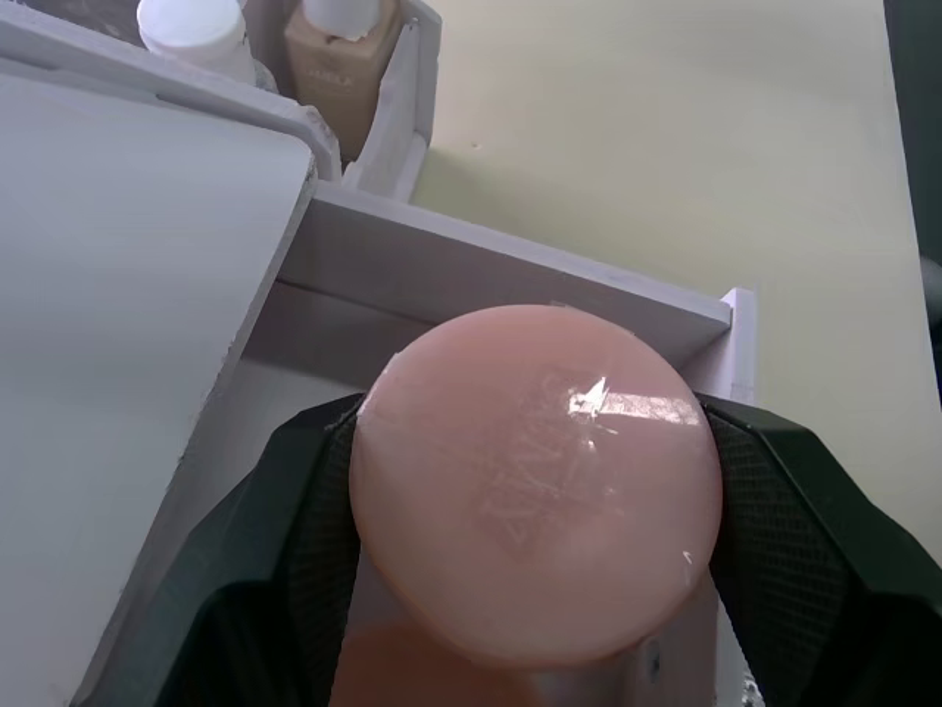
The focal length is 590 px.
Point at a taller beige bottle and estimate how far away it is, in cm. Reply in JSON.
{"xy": [342, 40], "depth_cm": 18.5}
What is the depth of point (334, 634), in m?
0.08
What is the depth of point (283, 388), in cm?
13.1
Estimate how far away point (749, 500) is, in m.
0.08
